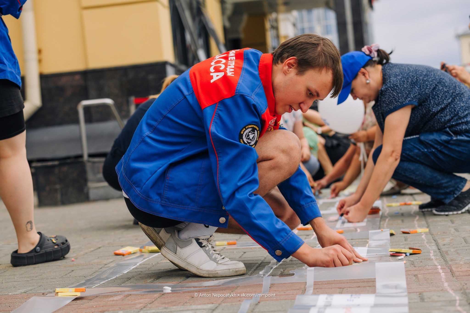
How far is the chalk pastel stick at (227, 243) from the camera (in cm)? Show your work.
Edges: (215, 243), (236, 242)
Physical size ≈ 14.0 cm
Size in pixels = √((236 - 215)² + (243 - 242)²) = 21 px
Focal length ≈ 510 px
Distance = focal length × physical size / size in pixels = 510 × 14.0 / 21 = 340.0 cm
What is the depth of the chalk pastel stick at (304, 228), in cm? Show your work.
Edges: (296, 228), (312, 227)
Physical size ≈ 11.0 cm
Size in pixels = √((312 - 296)² + (228 - 227)²) = 16 px
Distance = focal length × physical size / size in pixels = 510 × 11.0 / 16 = 350.6 cm
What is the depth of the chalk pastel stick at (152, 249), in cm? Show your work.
Edges: (143, 251), (159, 250)
Physical size ≈ 10.4 cm
Size in pixels = √((159 - 143)² + (251 - 250)²) = 16 px
Distance = focal length × physical size / size in pixels = 510 × 10.4 / 16 = 331.5 cm
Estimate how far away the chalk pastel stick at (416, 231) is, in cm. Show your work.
Edges: (400, 231), (428, 230)
Physical size ≈ 16.8 cm
Size in pixels = √((428 - 400)² + (231 - 230)²) = 28 px
Distance = focal length × physical size / size in pixels = 510 × 16.8 / 28 = 306.0 cm
